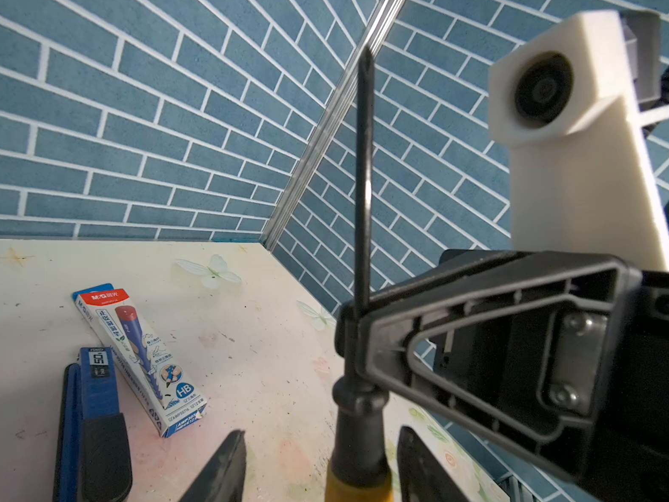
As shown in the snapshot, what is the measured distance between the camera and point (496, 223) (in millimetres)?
566

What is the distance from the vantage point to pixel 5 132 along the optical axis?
0.301 metres

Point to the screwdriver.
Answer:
[360,243]

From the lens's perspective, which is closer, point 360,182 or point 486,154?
point 360,182

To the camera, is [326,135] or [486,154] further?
[326,135]

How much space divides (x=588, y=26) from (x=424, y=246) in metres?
0.545

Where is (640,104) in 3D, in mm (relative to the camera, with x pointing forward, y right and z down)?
(96, 94, -42)

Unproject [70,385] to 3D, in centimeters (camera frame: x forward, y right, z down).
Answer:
(23.3, -23.3, 11.0)

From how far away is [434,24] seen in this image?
610mm

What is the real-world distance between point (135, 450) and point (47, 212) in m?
0.328

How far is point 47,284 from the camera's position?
0.310 m

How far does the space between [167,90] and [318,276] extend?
467mm

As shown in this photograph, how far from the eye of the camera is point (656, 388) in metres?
0.077

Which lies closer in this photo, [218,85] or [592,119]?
[592,119]

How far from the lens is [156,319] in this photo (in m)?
0.359

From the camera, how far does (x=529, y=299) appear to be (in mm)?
89

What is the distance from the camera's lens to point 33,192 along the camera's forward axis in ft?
1.137

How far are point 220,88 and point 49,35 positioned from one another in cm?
20.0
